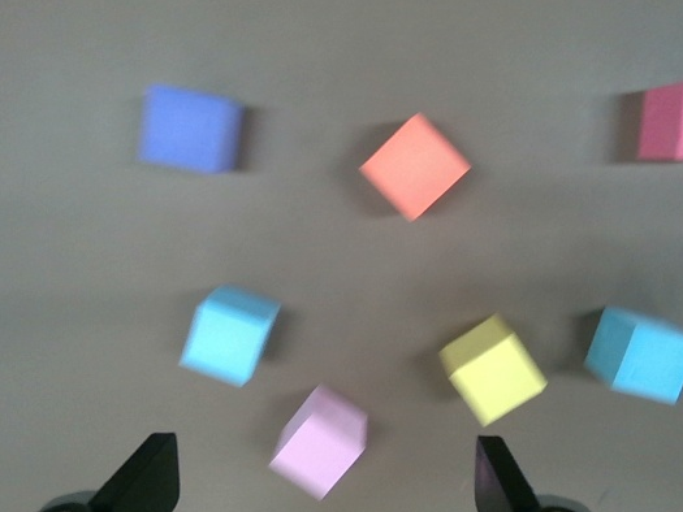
What distance is point (384, 89) from the camera at, in cm? Leave out the unit.
45.5
Judging from the image, how far is point (221, 133) from point (468, 203), in cm? Leave out the unit.
22.9
Guess how far point (468, 203) is from the lens. (Unit: cm) Leave out the unit.
47.2
How far is point (524, 372) from me, looking through this camera, in cm? Leave out the unit.
44.0
